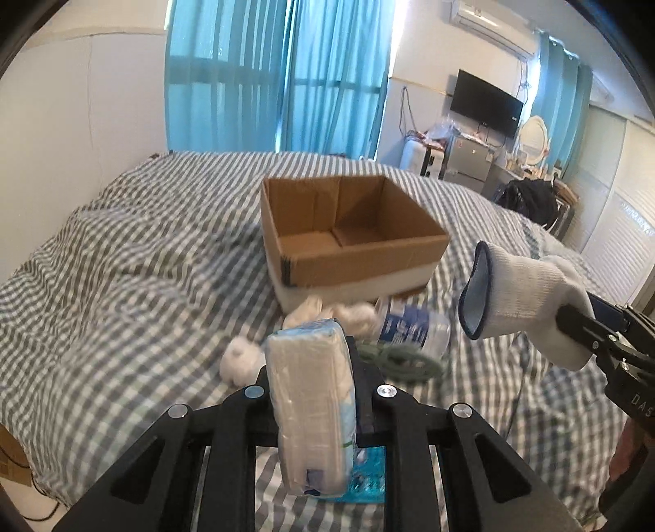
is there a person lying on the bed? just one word no
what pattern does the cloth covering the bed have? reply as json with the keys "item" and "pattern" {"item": "bed cover", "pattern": "checked"}
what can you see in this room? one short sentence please there's a bed with an open box and some small items on it, plus curtains, a tv and an air conditioner.
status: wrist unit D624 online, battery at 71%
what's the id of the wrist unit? it's D624
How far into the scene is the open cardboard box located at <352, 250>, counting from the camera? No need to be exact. 24 centimeters
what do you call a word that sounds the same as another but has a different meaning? it's called a homophone.
